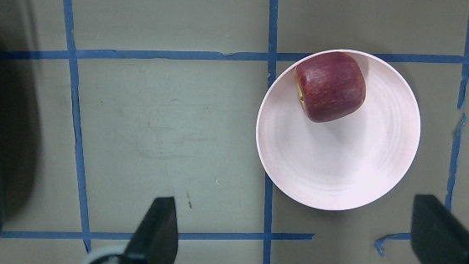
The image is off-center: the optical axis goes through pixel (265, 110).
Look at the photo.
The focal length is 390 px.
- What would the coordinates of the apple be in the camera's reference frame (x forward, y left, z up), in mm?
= (402, -68, 20)
